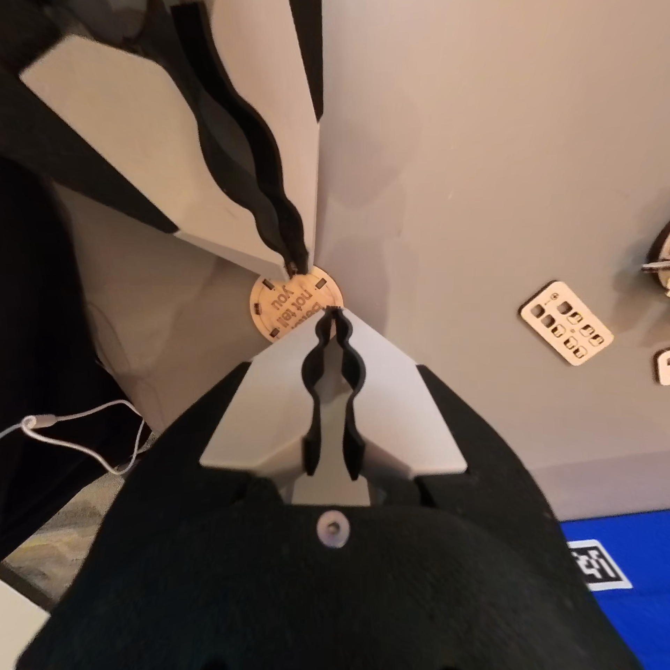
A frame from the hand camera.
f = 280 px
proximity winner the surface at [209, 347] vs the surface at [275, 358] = The surface at [275, 358]
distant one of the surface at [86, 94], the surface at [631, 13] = The surface at [631, 13]
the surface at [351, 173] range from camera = 13.2 centimetres
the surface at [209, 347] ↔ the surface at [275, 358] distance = 9.7 centimetres
